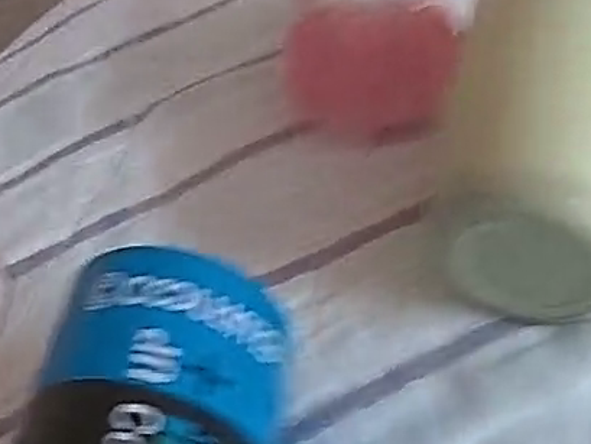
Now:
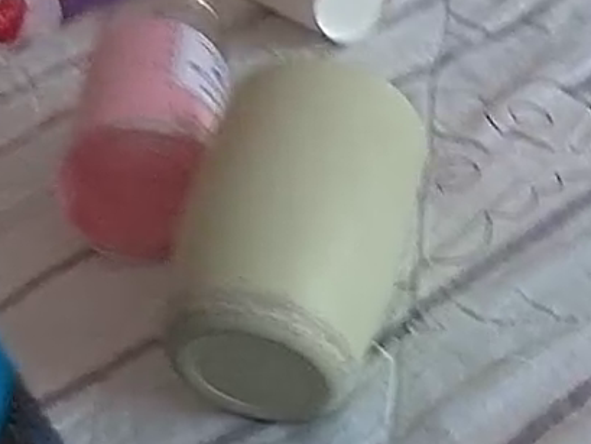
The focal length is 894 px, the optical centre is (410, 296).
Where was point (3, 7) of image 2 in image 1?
out of view
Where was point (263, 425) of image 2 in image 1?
[519, 326]
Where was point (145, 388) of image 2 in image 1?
[379, 276]
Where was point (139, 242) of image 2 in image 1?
[363, 121]
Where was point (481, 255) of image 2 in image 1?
out of view
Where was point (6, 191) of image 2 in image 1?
[194, 61]
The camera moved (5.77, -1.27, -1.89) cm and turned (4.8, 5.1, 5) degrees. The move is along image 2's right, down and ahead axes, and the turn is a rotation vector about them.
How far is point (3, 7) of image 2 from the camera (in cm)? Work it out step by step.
In image 1: out of view, so can't triangulate
Estimated depth ≈ 79.6 cm
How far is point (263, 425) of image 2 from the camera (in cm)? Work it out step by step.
In image 1: (519, 326)
Lens distortion: small
Without the rotation = (519, 326) rotated by (-4.8, -5.1, -5) degrees = (445, 395)
Disparity in x = 445 - 263 = 182 px
Pixels from centre = 445 - 410 = 35 px
Depth = (focal length × move right - pixels from centre × move ahead) / disparity = (894 × 5.77 - 35 × (-1.89)) / 182 = (5158.38 - (-66.15)) / 182 = 5224.53 / 182 = 28.7 cm
